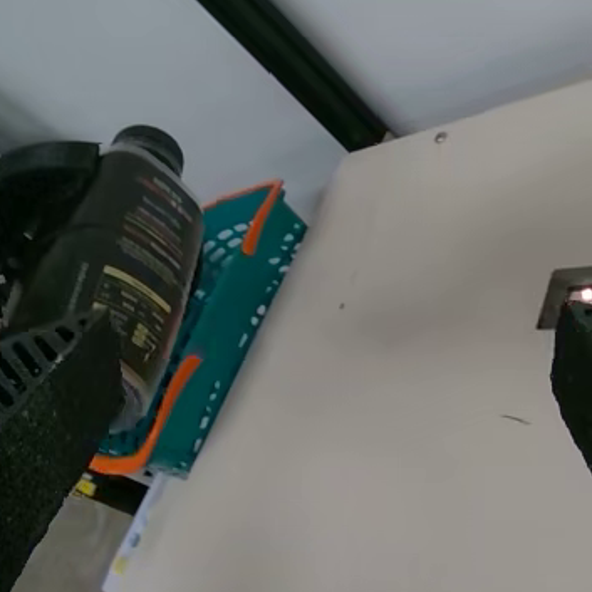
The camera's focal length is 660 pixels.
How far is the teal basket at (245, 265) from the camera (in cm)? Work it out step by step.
Actual size ≈ 37.3 cm
Opposite edges: (146, 468), (270, 183)
Apparent size = sqrt((270 - 146)^2 + (468 - 183)^2) = 311 px
Distance = focal length * actual size / apparent size = 660 * 37.3 / 311 = 79.2 cm
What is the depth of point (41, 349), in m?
0.101
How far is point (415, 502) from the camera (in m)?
0.467
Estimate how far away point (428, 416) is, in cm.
50.1
